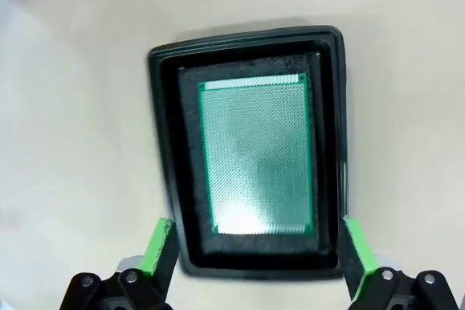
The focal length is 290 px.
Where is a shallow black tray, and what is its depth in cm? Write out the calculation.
Position in the image: (181, 64)
Endpoints: (162, 165), (346, 149)
Size in pixels = sqrt((346 - 162)^2 + (165 - 149)^2) = 185 px
Real size ≈ 13.4 cm
Distance from the camera = focal length * real size / size in pixels = 290 * 13.4 / 185 = 21.0 cm
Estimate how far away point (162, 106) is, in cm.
20.5
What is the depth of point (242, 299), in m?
0.253
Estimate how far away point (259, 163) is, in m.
0.216
